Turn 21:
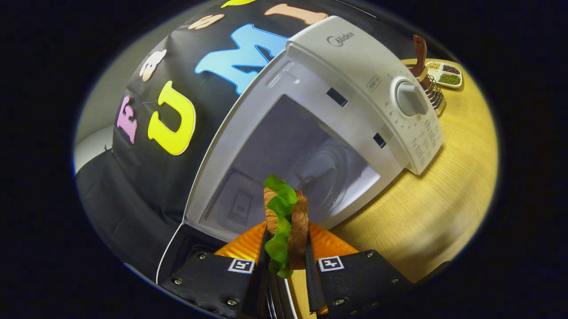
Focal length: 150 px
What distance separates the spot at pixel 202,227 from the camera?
Estimated at 202 mm.
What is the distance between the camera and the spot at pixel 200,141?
I'd estimate 457 mm.
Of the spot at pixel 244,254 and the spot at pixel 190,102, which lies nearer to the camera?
I'd say the spot at pixel 244,254.
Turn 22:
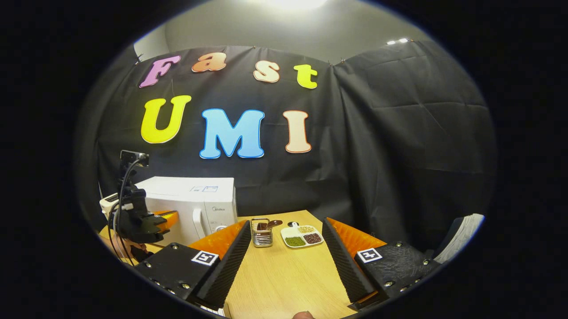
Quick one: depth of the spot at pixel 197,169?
601 mm.
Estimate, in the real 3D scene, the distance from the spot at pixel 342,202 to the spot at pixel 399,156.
Approximately 469 mm.
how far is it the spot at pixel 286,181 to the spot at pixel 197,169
Best guess: 461 mm.
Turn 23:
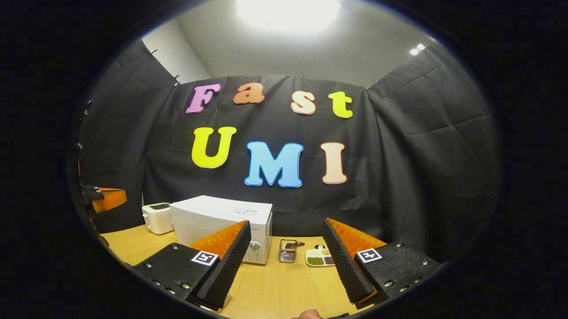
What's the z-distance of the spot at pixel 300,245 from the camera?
I'd estimate 394 mm.
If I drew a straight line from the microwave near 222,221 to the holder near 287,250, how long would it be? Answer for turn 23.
Just about 284 mm.
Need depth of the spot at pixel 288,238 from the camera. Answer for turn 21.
93 mm or so.
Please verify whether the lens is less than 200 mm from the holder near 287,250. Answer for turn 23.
no
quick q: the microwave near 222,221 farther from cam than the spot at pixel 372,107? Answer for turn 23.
no
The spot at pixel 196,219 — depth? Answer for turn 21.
It's 195 mm away.
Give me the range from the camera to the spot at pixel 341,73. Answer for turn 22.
About 847 mm from the camera.
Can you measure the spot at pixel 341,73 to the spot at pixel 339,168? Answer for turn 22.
Somewhere around 838 mm.
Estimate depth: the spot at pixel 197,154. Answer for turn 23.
Depth: 799 mm.
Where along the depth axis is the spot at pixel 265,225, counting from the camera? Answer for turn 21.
Roughly 118 mm.
